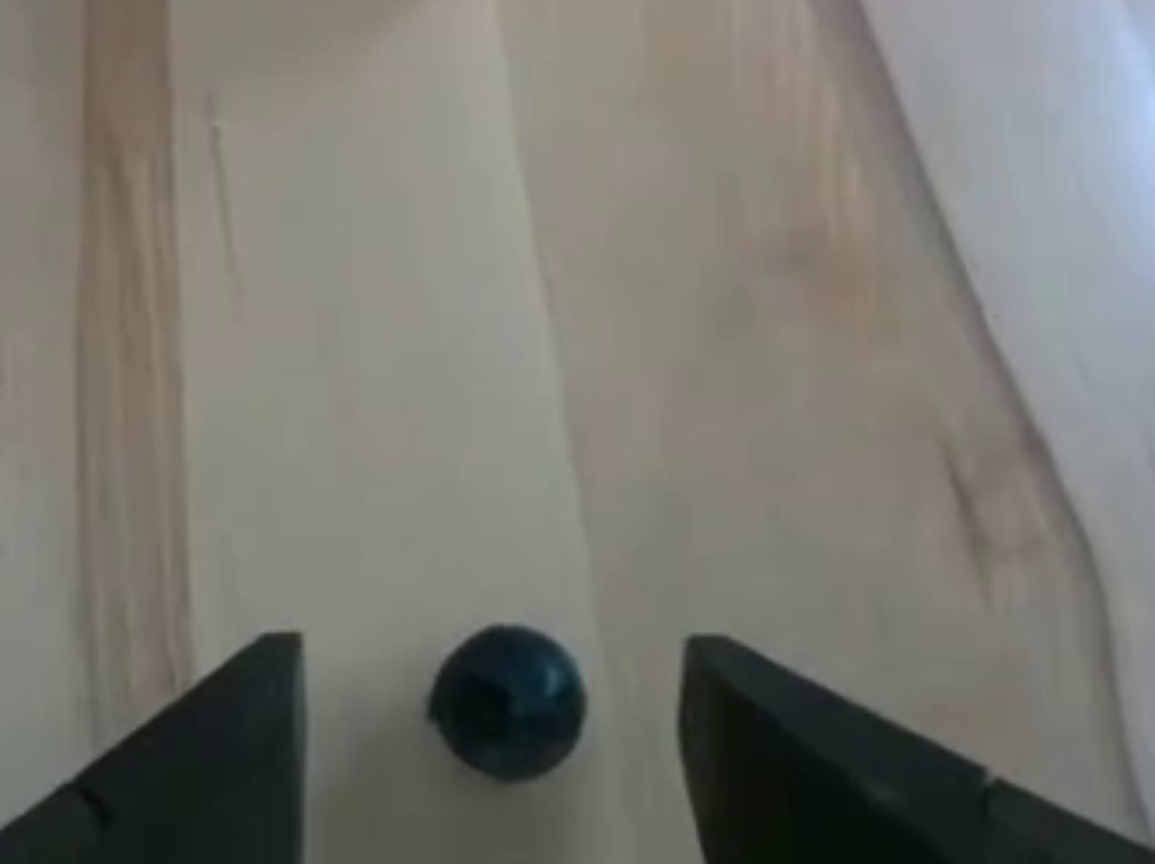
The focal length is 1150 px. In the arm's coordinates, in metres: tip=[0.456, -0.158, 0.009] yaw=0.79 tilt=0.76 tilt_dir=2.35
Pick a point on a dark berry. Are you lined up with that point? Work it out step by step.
Dark berry: pixel (505, 704)
Going straight down, the gripper lands at: (516, 698)
Error right in the picture ≈ -0.002 m
Error up in the picture ≈ -0.001 m
Picture right, in the arm's axes = (cos(yaw), sin(yaw)) = (cos(0.79), sin(0.79)) = (0.704, 0.710)
Picture up, in the arm's axes = (-sin(yaw), cos(yaw)) = (-0.710, 0.704)
Move = error right × picture right + error up × picture up = -0.002 × (0.704, 0.710) + (-0.001) × (-0.710, 0.704) = (-0.001, -0.002) m
Goal = tip + move = (0.456, -0.158) + (-0.001, -0.002) = (0.455, -0.160) m
Distance to move = √((-0.001)² + (-0.002)²) = 0.002 m
Lined up (within 0.02 m)? 0.002 < 0.02, so yes
